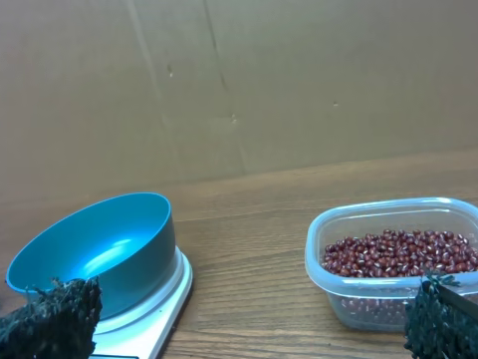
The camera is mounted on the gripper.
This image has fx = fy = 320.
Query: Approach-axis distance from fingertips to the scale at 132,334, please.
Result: 14.7 centimeters.
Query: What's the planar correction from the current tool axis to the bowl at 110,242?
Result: Left by 19.6 centimeters; down by 17.8 centimeters.
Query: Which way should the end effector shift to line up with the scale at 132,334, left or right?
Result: Left.
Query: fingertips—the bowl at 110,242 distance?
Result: 37.9 centimeters.
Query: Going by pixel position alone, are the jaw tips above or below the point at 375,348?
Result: Above.
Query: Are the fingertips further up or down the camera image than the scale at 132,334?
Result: Up.
